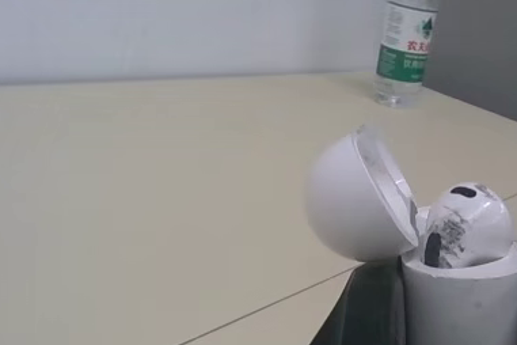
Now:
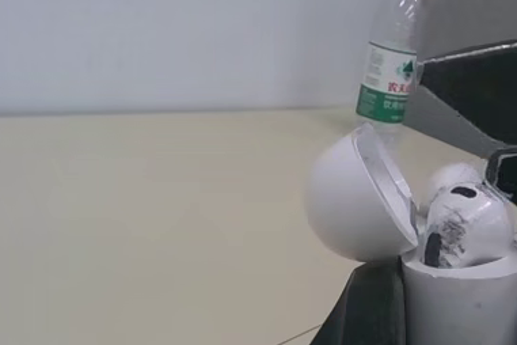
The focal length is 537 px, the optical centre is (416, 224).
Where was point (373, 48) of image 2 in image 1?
[392, 7]
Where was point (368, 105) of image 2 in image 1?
[388, 64]
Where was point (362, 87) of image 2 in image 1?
[382, 47]
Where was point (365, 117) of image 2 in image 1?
[385, 78]
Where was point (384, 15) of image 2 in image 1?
out of view
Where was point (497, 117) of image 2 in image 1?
moved
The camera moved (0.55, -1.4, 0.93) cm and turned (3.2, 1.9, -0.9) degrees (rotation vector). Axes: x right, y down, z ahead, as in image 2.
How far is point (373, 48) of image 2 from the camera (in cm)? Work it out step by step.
In image 1: (392, 7)
Lens distortion: small
Without the rotation = (392, 7) rotated by (-3.2, -1.9, 0.9) degrees = (378, 40)
Disparity in y = 40 - 48 = -8 px, too small to triangulate
Estimated depth ≈ 66.5 cm
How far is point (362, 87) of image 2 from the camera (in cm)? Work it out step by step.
In image 1: (382, 47)
Lens distortion: small
Without the rotation = (382, 47) rotated by (-3.2, -1.9, 0.9) degrees = (367, 79)
Disparity in y = 79 - 87 = -8 px, too small to triangulate
Estimated depth ≈ 68.5 cm
